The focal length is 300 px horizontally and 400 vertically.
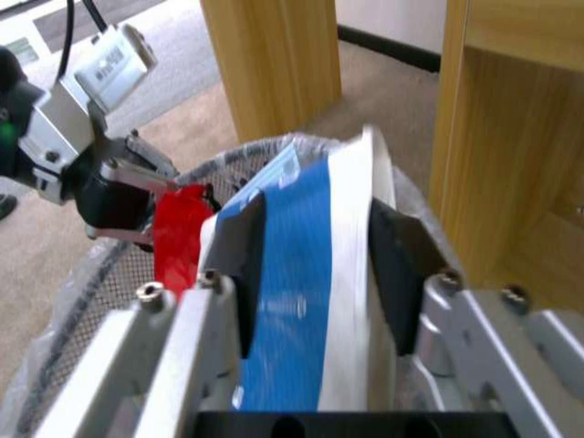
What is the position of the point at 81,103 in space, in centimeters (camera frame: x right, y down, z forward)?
(-17.0, -6.9, 23.5)

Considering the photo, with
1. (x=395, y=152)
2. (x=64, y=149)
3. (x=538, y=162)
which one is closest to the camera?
(x=64, y=149)

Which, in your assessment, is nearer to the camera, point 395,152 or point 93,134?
point 93,134

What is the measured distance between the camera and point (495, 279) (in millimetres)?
429

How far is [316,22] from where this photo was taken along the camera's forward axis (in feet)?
2.889

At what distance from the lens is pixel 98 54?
245 millimetres

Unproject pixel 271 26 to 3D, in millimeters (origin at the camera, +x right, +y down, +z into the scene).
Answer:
(-59, -396, 815)

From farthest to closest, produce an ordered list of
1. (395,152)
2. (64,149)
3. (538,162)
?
(395,152) → (538,162) → (64,149)

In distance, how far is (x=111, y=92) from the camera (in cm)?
25.5

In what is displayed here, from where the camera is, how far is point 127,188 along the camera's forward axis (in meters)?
0.218

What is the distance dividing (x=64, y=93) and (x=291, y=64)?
0.741 m

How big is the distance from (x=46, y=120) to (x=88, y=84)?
0.050 metres

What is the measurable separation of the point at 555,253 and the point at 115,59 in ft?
1.947

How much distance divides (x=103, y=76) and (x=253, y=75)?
636mm

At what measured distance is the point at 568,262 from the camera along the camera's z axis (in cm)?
42.3

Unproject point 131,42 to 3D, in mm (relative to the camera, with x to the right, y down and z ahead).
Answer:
(-141, -115, 256)

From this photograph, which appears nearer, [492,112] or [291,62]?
[492,112]

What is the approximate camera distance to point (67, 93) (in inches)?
9.03

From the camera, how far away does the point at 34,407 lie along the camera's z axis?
168 mm

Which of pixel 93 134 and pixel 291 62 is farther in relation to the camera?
pixel 291 62

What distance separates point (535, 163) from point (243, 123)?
71.2 cm

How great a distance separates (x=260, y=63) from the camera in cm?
84.1

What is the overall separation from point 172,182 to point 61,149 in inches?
2.92
